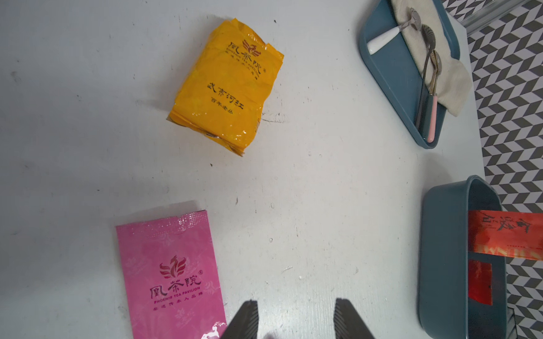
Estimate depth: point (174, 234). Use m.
0.149 m.
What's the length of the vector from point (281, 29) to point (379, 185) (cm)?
22.7 cm.
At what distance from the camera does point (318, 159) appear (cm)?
24.1 cm.
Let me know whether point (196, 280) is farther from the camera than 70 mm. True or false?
True.
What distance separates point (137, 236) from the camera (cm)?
14.0 cm.
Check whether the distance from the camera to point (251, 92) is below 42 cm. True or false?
True.
